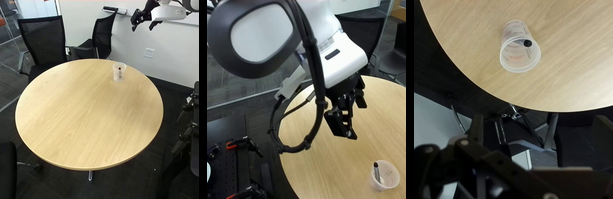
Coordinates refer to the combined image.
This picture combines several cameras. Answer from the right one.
Measure longest side of the cup at (x=512, y=29). Tell me briefly. About 0.126 meters.
The cup at (x=512, y=29): how wide? Tell me briefly. Something like 0.081 meters.
Depth estimate for the cup at (x=512, y=29), please. Tell me briefly. Roughly 0.461 meters.
